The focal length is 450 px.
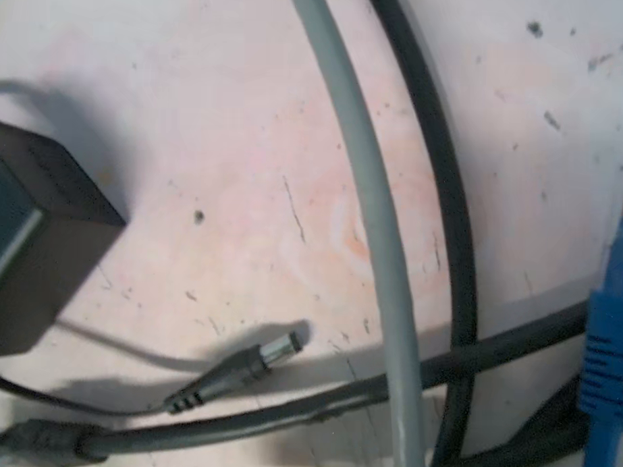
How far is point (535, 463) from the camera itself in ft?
0.281

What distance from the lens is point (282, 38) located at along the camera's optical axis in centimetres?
12.9

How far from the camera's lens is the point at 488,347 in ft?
0.302

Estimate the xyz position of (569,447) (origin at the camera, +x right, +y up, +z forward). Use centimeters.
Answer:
(5.4, -4.2, 8.4)

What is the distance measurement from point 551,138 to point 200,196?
0.301 feet

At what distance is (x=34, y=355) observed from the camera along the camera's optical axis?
153 mm

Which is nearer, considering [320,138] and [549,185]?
[549,185]

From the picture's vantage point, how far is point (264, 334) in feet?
0.405

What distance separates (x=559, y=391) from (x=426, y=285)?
0.038 m

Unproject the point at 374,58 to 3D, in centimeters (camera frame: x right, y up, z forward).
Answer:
(1.7, 4.0, 11.8)

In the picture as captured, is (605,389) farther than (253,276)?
No

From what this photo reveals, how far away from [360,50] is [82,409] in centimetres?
12.2

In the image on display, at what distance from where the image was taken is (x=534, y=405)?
9.3 cm

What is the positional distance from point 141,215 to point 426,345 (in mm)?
87

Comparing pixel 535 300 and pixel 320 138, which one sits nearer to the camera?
pixel 535 300

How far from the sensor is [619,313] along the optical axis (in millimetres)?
70

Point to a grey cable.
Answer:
(379, 186)

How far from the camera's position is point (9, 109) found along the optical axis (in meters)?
0.165
